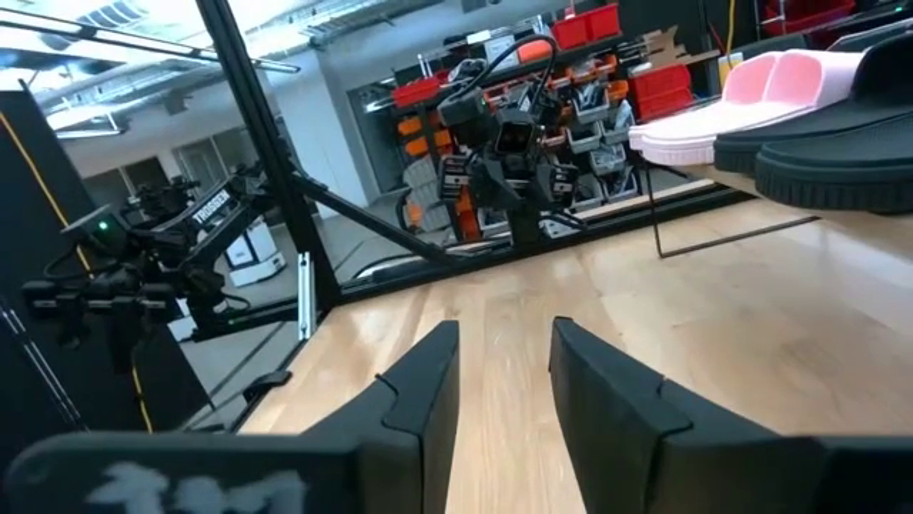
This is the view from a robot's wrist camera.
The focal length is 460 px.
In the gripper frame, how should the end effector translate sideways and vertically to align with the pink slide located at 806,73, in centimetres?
Aligning the claw with the pink slide located at 806,73 in gripper coordinates takes 27.7 centimetres right and 6.7 centimetres up.
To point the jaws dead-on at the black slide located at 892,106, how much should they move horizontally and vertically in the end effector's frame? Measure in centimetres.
The sideways and vertical offset from the gripper's axis to the black slide located at 892,106 is 26.8 centimetres right and 4.5 centimetres up.
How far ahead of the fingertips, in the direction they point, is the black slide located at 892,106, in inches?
The forward distance from the fingertips along the gripper's axis to the black slide located at 892,106 is 8.4 inches.
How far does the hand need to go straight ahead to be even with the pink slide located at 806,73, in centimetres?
The axial distance from the jaws to the pink slide located at 806,73 is 31.3 centimetres.
